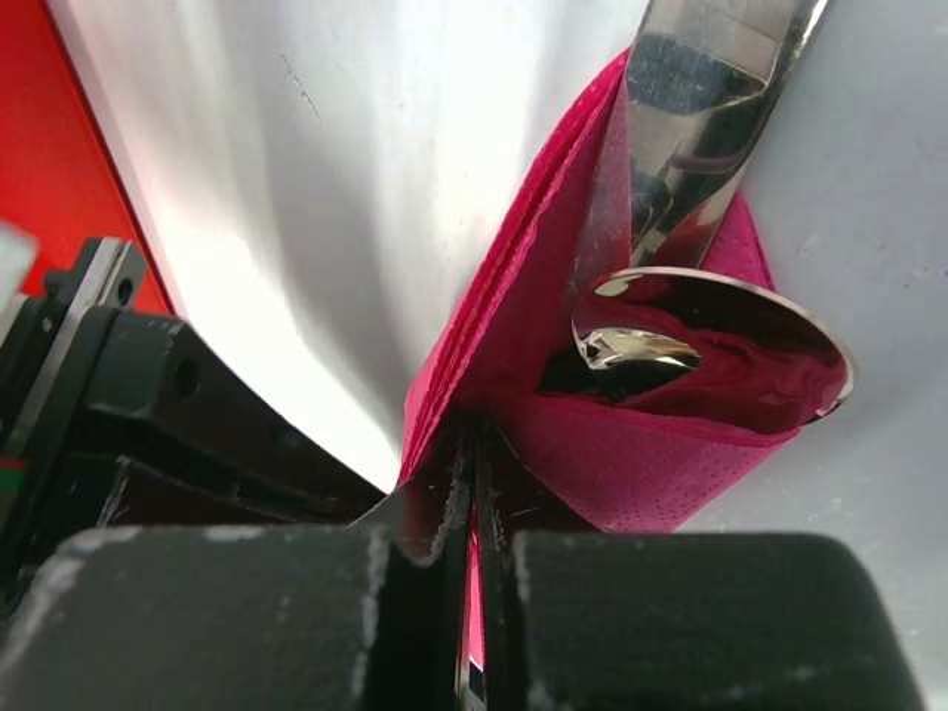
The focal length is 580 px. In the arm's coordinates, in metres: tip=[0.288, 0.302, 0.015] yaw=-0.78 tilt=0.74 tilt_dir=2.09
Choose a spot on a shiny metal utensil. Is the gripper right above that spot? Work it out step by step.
Shiny metal utensil: pixel (748, 362)
Where the gripper would land: (486, 416)
Error right in the image ≈ 0.056 m
Error up in the image ≈ 0.054 m
Image right, in the arm's axes = (cos(yaw), sin(yaw)) = (cos(-0.78), sin(-0.78)) = (0.711, -0.703)
Image up, in the arm's axes = (-sin(yaw), cos(yaw)) = (0.703, 0.711)
Move = error right · image right + error up · image up = 0.056 · (0.711, -0.703) + 0.054 · (0.703, 0.711) = (0.078, -0.001) m
Target = tip + move = (0.288, 0.302) + (0.078, -0.001) = (0.366, 0.301) m
Distance to move = √(0.078² + (-0.001)²) = 0.078 m
Lined up (within 0.02 m)? 0.078 ≥ 0.02, so no
